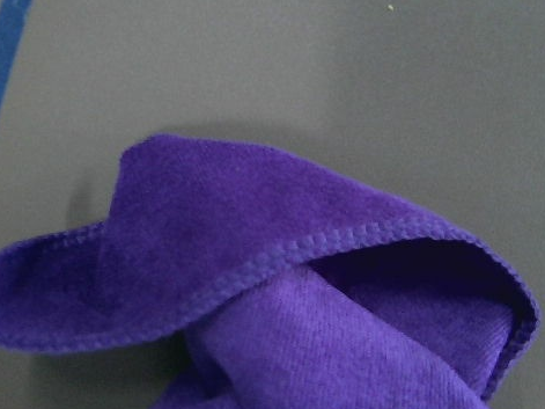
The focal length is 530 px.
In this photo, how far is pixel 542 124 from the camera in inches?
7.33

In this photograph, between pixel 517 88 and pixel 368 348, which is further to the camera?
pixel 517 88

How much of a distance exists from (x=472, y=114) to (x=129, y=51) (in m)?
0.122

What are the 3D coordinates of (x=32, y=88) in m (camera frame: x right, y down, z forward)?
(-0.083, -0.040, 0.189)

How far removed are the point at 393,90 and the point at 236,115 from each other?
5.6 centimetres

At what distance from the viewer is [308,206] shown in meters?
0.143

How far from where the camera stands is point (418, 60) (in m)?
0.186

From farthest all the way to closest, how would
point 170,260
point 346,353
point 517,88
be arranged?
point 517,88 → point 170,260 → point 346,353

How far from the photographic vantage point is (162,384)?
0.628 feet

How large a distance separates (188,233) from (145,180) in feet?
0.086

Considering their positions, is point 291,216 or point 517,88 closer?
point 291,216

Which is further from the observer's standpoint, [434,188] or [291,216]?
[434,188]

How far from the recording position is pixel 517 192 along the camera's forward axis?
187mm

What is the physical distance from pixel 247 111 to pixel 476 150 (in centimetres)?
8.2

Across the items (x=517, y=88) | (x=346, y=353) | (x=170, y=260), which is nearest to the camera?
(x=346, y=353)

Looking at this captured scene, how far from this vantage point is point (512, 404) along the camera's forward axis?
0.620ft

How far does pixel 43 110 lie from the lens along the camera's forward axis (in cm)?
19.0

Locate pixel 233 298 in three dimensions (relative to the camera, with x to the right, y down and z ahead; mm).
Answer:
(-10, 24, 135)

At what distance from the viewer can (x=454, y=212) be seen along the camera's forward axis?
0.616 feet

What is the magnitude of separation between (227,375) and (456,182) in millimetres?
104

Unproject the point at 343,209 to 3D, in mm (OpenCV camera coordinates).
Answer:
(19, 1, 143)

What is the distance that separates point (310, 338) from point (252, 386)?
0.059 ft

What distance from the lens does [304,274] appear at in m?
0.142
